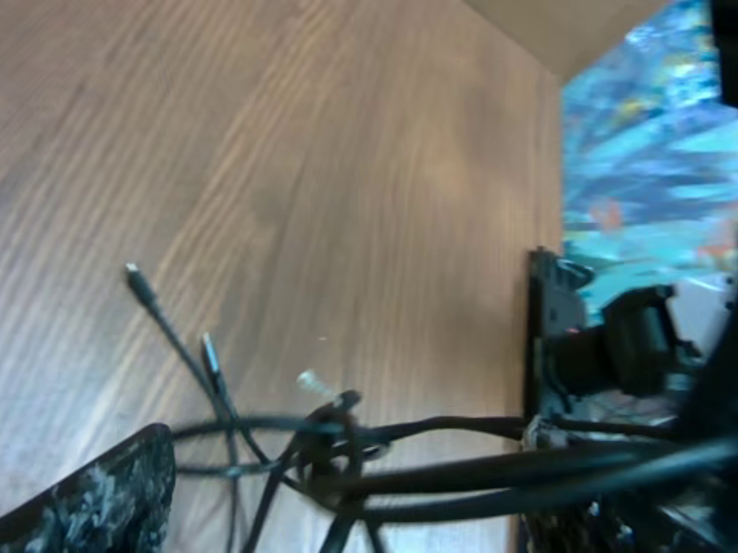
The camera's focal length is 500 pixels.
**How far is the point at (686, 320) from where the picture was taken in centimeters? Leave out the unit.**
37.8

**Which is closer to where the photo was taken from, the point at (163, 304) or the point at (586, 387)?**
point at (163, 304)

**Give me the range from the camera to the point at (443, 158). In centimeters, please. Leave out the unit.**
59.6

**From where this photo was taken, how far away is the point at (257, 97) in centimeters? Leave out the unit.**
48.4

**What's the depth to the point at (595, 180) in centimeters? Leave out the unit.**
103.6

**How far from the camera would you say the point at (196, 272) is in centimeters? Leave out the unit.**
38.4

